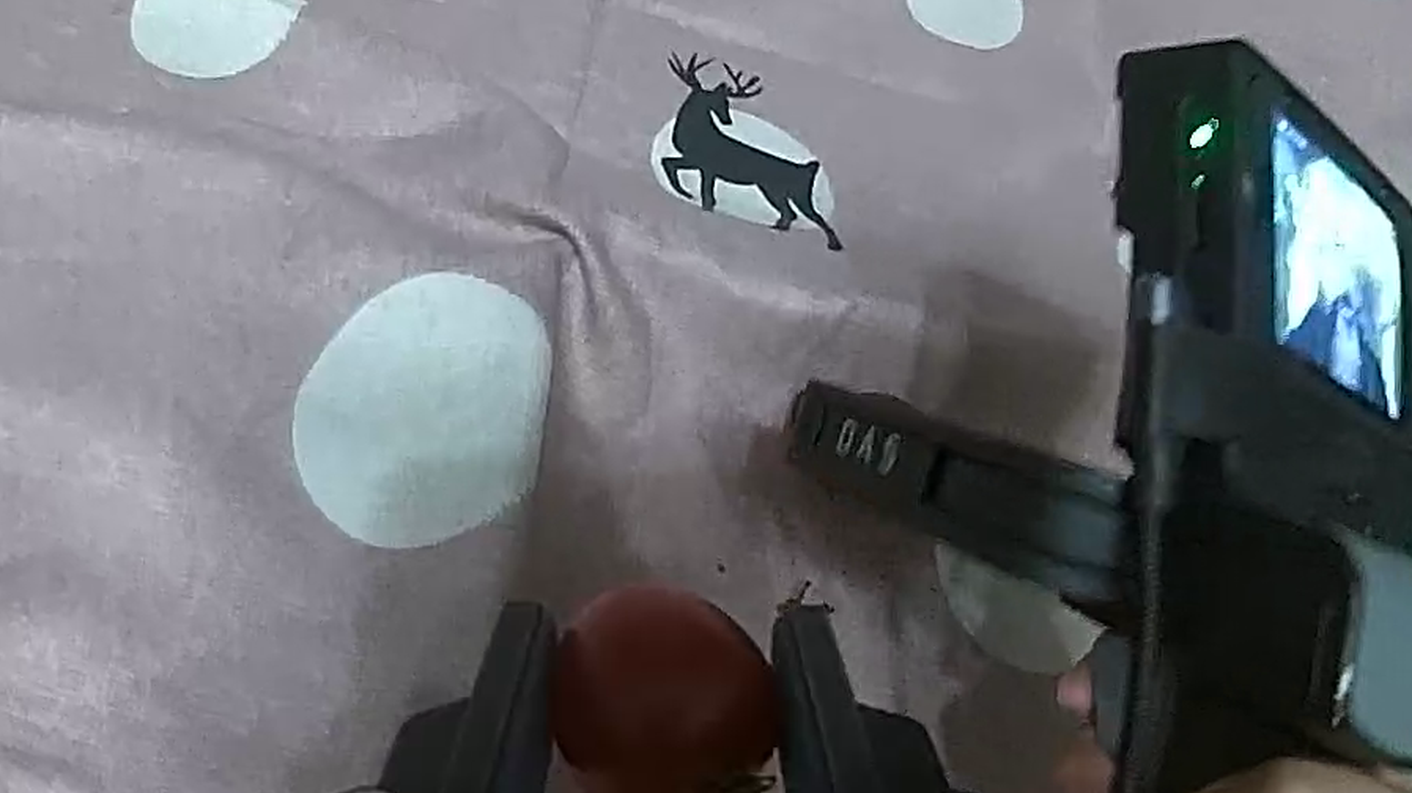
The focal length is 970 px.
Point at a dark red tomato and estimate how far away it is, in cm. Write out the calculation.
Location: (658, 694)
Endpoints: (596, 598), (715, 792)
Span in pixels = √((715 − 596)² + (792 − 598)²) = 228 px
Physical span ≈ 2.7 cm
Depth = focal length × physical span ÷ span in pixels = 970 × 2.7 ÷ 228 = 11.5 cm
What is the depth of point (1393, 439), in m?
0.14
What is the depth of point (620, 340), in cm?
25.4
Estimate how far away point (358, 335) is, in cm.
22.9
